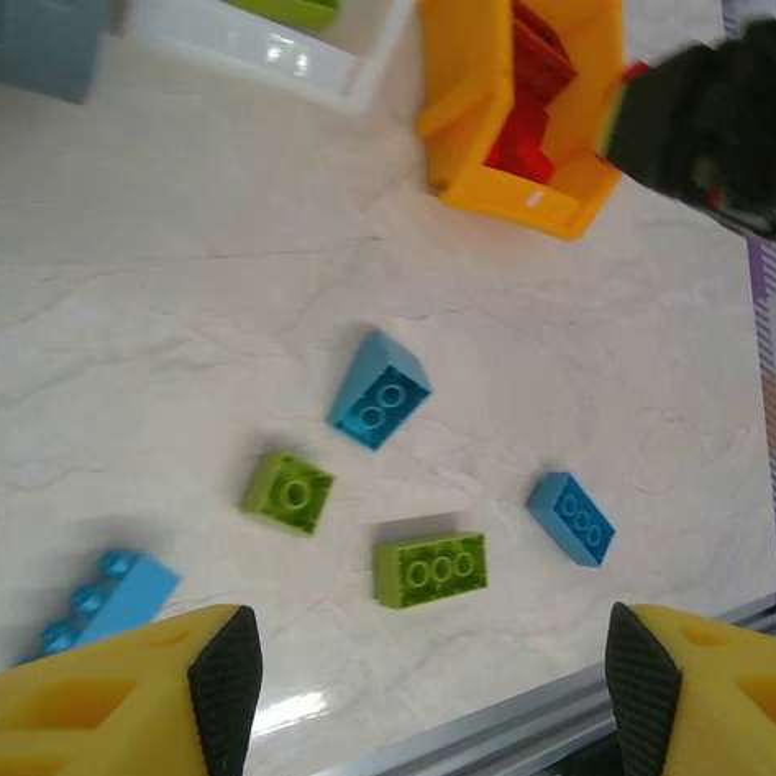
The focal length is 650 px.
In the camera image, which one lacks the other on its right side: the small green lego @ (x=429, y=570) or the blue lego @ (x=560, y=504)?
the blue lego
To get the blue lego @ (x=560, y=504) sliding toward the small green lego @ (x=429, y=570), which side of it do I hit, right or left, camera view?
right
